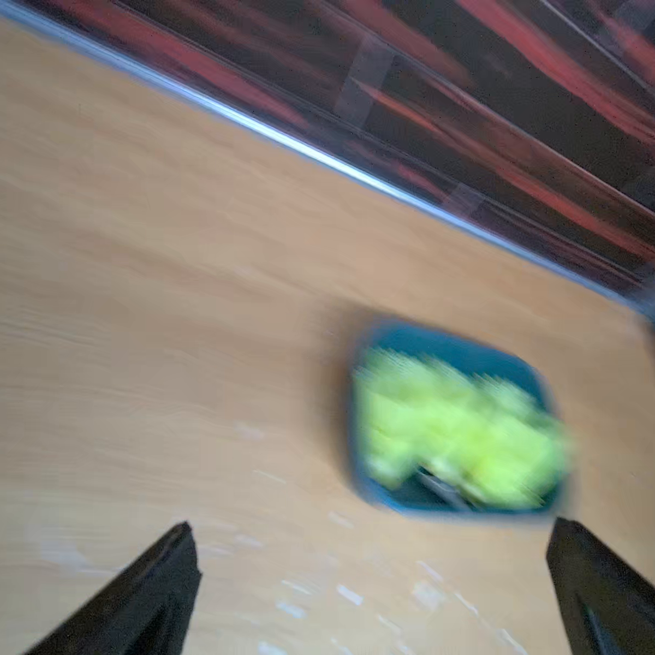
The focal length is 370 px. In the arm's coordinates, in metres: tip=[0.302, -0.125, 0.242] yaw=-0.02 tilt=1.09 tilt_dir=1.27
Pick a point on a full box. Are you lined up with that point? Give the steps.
Full box: pixel (449, 346)
Where the gripper would land if lowered vertically: (218, 560)
Error right in the picture ≈ 0.193 m
Error up in the picture ≈ 0.187 m
Picture right, in the arm's axes = (cos(yaw), sin(yaw)) = (cos(-0.02), sin(-0.02)) = (1.000, -0.020)
Picture up, in the arm's axes = (-sin(yaw), cos(yaw)) = (0.020, 1.000)
Move = error right · picture right + error up · picture up = 0.193 · (1.000, -0.020) + 0.187 · (0.020, 1.000) = (0.197, 0.183) m
New position = tip + move = (0.302, -0.125) + (0.197, 0.183) = (0.499, 0.058) m
Length of the move = √(0.197² + 0.183²) = 0.269 m
Lined up (within 0.02 m)? 0.269 ≥ 0.02, so no
